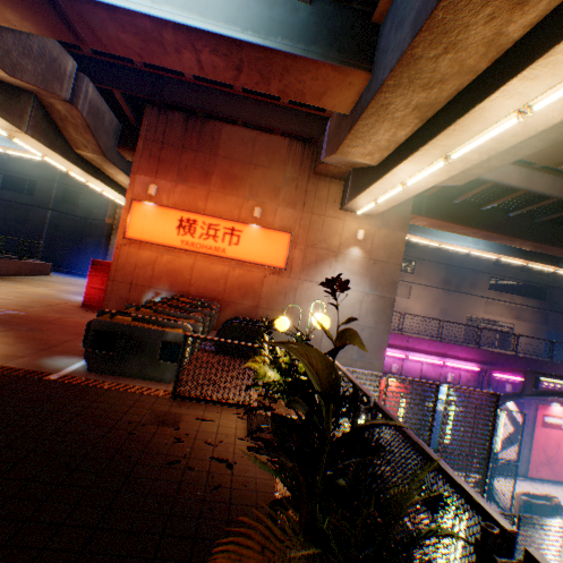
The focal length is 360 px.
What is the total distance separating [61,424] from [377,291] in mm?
13301

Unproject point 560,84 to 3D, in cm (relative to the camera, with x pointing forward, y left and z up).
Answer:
(512, -418, 296)

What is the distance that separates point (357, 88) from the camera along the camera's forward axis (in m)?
8.89

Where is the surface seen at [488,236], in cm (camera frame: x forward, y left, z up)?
(2120, -1253, 276)

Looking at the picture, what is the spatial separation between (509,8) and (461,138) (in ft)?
9.27

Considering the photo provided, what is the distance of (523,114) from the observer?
19.7 feet

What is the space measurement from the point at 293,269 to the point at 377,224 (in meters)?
4.32

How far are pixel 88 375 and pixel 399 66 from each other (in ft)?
27.4

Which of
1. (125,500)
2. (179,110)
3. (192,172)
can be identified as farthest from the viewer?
(179,110)

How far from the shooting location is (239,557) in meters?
2.19

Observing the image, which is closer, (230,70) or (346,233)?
(230,70)

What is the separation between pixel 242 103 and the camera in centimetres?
1564

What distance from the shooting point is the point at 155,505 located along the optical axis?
3840mm

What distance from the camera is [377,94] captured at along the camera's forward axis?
7507mm

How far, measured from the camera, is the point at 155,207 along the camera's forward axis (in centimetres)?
1512

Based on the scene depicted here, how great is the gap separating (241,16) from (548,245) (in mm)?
21353

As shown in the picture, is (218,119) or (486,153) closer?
(486,153)

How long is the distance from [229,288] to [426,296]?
1303 inches

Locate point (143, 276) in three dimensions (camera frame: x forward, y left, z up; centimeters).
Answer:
(1530, 568, 22)

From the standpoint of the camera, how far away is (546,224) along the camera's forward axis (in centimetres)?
2064

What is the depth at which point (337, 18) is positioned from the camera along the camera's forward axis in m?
8.16

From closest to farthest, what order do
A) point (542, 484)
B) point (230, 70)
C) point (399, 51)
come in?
point (399, 51) → point (230, 70) → point (542, 484)

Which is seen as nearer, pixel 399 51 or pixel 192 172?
pixel 399 51
